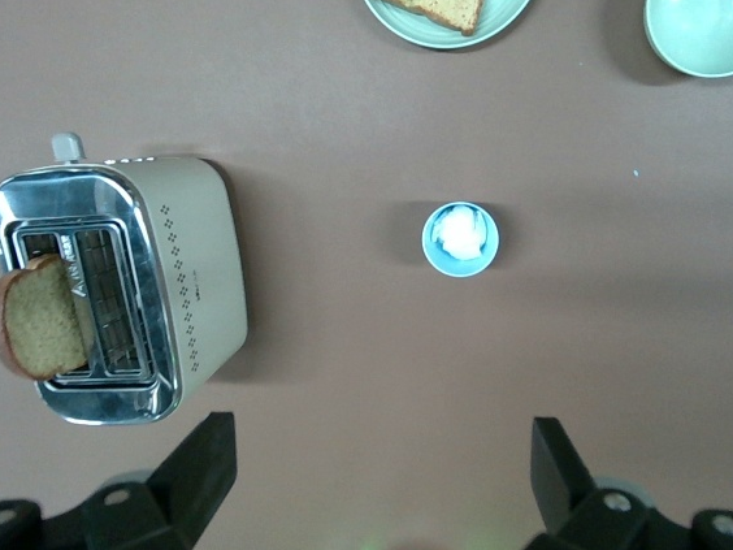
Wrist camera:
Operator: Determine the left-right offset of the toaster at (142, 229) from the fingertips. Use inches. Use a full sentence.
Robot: To line the gripper up with the toaster at (142, 229), it needs to move 9.1 in left.
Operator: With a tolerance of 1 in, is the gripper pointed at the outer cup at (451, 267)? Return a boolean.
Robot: False
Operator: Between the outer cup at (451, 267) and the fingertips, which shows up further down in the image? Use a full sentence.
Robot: The fingertips are further down in the image.
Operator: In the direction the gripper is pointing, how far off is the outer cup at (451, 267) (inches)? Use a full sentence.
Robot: Measured along the approach axis, the fingertips are short of the outer cup at (451, 267) by 14.8 in.
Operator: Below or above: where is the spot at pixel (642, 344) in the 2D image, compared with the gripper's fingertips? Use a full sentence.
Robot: The spot at pixel (642, 344) appears above the gripper's fingertips in the 2D image.
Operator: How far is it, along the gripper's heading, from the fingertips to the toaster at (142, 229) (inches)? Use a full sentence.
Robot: The forward distance from the fingertips along the approach axis to the toaster at (142, 229) is 11.2 in.
